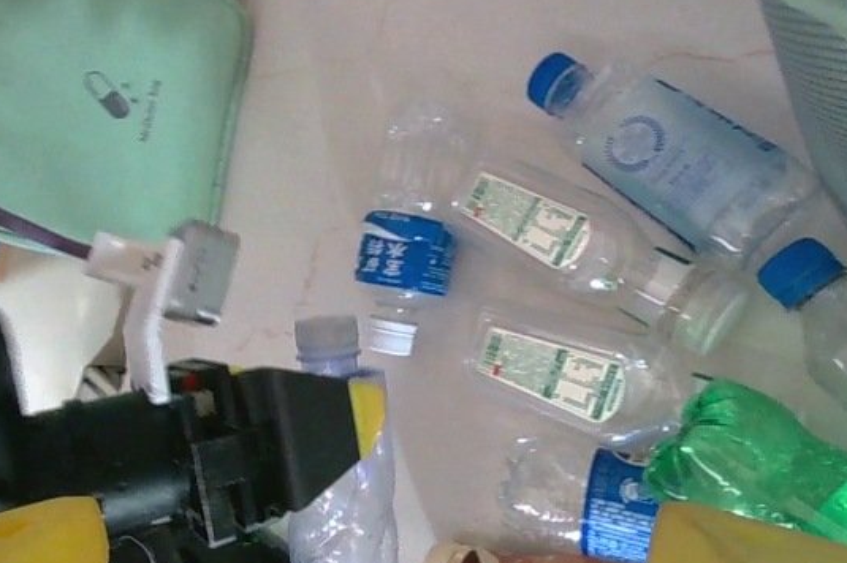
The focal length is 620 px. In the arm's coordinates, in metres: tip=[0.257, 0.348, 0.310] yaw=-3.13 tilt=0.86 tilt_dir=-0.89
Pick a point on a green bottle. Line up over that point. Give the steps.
Green bottle: pixel (740, 457)
Where the gripper would land: (659, 457)
Offset right in the picture ≈ 0.029 m
Offset up in the picture ≈ 0.002 m
Picture right, in the arm's axes = (cos(yaw), sin(yaw)) = (cos(-3.13), sin(-3.13)) = (-1.000, -0.012)
Picture up, in the arm's axes = (-sin(yaw), cos(yaw)) = (0.012, -1.000)
Move = offset right × picture right + offset up × picture up = 0.029 × (-1.000, -0.012) + 0.002 × (0.012, -1.000) = (-0.029, -0.002) m
New position = tip + move = (0.257, 0.348) + (-0.029, -0.002) = (0.228, 0.346) m
Length of the move = √((-0.029)² + (-0.002)²) = 0.029 m
Lined up to begin with (within 0.02 m)? 0.029 ≥ 0.02, so no
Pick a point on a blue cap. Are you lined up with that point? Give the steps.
Blue cap: pixel (806, 264)
Where the gripper would land: (659, 457)
Offset right in the picture ≈ 0.057 m
Offset up in the picture ≈ 0.084 m
Picture right, in the arm's axes = (cos(yaw), sin(yaw)) = (cos(-3.13), sin(-3.13)) = (-1.000, -0.012)
Picture up, in the arm's axes = (-sin(yaw), cos(yaw)) = (0.012, -1.000)
Move = offset right × picture right + offset up × picture up = 0.057 × (-1.000, -0.012) + 0.084 × (0.012, -1.000) = (-0.056, -0.085) m
New position = tip + move = (0.257, 0.348) + (-0.056, -0.085) = (0.201, 0.263) m
Length of the move = √((-0.056)² + (-0.085)²) = 0.102 m
Lined up (within 0.02 m)? 0.102 ≥ 0.02, so no
